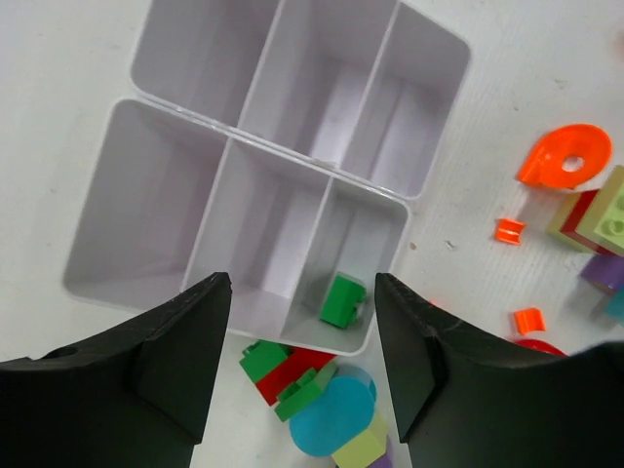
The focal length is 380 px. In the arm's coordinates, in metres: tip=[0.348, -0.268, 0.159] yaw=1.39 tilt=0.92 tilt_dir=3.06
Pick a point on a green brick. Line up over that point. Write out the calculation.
Green brick: pixel (265, 355)
Spot straight below the gripper: (332, 266)
Gap right in the image ~ -0.045 m
Gap up in the image ~ -0.061 m
Image right, in the arm's axes = (cos(yaw), sin(yaw)) = (cos(1.39), sin(1.39)) = (0.180, 0.984)
Image up, in the arm's axes = (-sin(yaw), cos(yaw)) = (-0.984, 0.180)
Move = gap right * image right + gap up * image up = -0.045 * (0.180, 0.984) + (-0.061) * (-0.984, 0.180) = (0.052, -0.055) m
New position = tip + move = (0.348, -0.268) + (0.052, -0.055) = (0.400, -0.323) m
Distance to move = sqrt(0.052**2 + (-0.055)**2) = 0.076 m
Lined up before moving (within 0.02 m)? 0.076 >= 0.02, so no
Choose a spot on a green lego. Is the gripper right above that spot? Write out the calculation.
Green lego: pixel (347, 292)
Spot straight below the gripper: (332, 266)
Gap right in the image ~ 0.013 m
Gap up in the image ~ -0.017 m
Image right, in the arm's axes = (cos(yaw), sin(yaw)) = (cos(1.39), sin(1.39)) = (0.180, 0.984)
Image up, in the arm's axes = (-sin(yaw), cos(yaw)) = (-0.984, 0.180)
Move = gap right * image right + gap up * image up = 0.013 * (0.180, 0.984) + (-0.017) * (-0.984, 0.180) = (0.019, 0.010) m
New position = tip + move = (0.348, -0.268) + (0.019, 0.010) = (0.367, -0.258) m
Distance to move = sqrt(0.019**2 + 0.010**2) = 0.021 m
Lined up (within 0.02 m)? 0.021 >= 0.02, so no
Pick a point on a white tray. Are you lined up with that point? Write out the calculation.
White tray: pixel (250, 158)
Spot straight below the gripper: (332, 266)
Gap right in the image ~ -0.038 m
Gap up in the image ~ 0.064 m
Image right, in the arm's axes = (cos(yaw), sin(yaw)) = (cos(1.39), sin(1.39)) = (0.180, 0.984)
Image up, in the arm's axes = (-sin(yaw), cos(yaw)) = (-0.984, 0.180)
Move = gap right * image right + gap up * image up = -0.038 * (0.180, 0.984) + 0.064 * (-0.984, 0.180) = (-0.070, -0.026) m
New position = tip + move = (0.348, -0.268) + (-0.070, -0.026) = (0.278, -0.294) m
Distance to move = sqrt((-0.070)**2 + (-0.026)**2) = 0.075 m
Lined up (within 0.02 m)? 0.075 >= 0.02, so no
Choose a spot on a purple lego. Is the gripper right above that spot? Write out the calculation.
Purple lego: pixel (603, 272)
Spot straight below the gripper: (332, 266)
Gap right in the image ~ 0.188 m
Gap up in the image ~ -0.005 m
Image right, in the arm's axes = (cos(yaw), sin(yaw)) = (cos(1.39), sin(1.39)) = (0.180, 0.984)
Image up, in the arm's axes = (-sin(yaw), cos(yaw)) = (-0.984, 0.180)
Move = gap right * image right + gap up * image up = 0.188 * (0.180, 0.984) + (-0.005) * (-0.984, 0.180) = (0.039, 0.184) m
New position = tip + move = (0.348, -0.268) + (0.039, 0.184) = (0.387, -0.084) m
Distance to move = sqrt(0.039**2 + 0.184**2) = 0.188 m
Lined up (within 0.02 m)? 0.188 >= 0.02, so no
